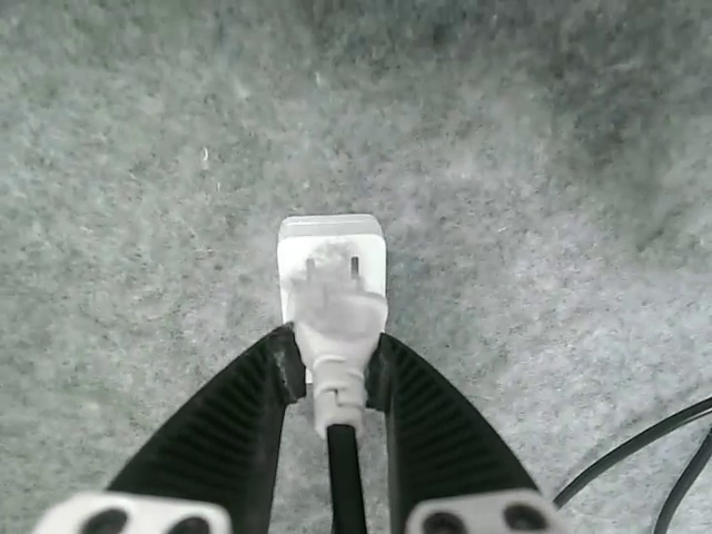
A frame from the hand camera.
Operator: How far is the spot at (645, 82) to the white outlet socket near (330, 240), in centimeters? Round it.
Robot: 10 centimeters
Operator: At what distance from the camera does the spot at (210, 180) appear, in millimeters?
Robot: 143 millimeters
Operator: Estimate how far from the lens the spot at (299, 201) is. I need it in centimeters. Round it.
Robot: 15 centimeters
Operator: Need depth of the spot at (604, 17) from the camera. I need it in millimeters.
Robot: 131 millimeters
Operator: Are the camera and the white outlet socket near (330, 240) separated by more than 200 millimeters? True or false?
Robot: false
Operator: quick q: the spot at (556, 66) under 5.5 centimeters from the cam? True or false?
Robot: false
